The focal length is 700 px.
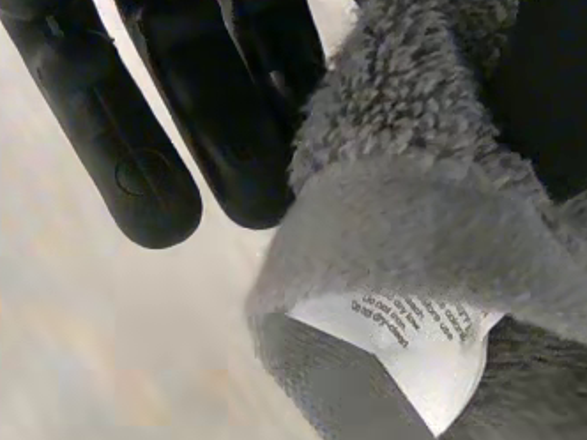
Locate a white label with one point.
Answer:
[421,343]

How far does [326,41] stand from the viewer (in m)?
0.621

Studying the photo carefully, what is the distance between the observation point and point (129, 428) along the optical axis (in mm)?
534

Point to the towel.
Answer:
(518, 389)

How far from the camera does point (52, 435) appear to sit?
0.532m

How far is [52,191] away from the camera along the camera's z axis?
582mm

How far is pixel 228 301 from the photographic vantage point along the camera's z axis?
1.833 feet

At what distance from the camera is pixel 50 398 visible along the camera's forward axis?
1.769 feet

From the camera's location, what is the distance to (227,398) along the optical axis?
0.539m

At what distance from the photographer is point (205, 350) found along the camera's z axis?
54.8 centimetres
